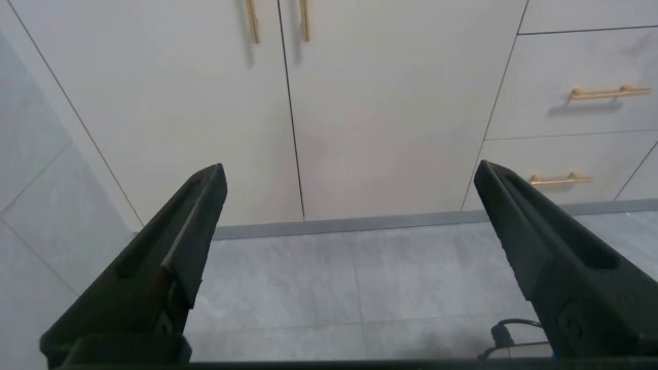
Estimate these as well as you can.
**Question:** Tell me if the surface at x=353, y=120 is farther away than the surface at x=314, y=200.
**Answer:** No

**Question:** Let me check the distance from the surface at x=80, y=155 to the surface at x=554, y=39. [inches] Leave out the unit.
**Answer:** 37.0

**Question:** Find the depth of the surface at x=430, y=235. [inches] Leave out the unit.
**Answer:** 37.3

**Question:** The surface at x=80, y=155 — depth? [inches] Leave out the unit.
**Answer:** 26.0

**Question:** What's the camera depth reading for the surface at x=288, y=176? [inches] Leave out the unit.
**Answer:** 29.8

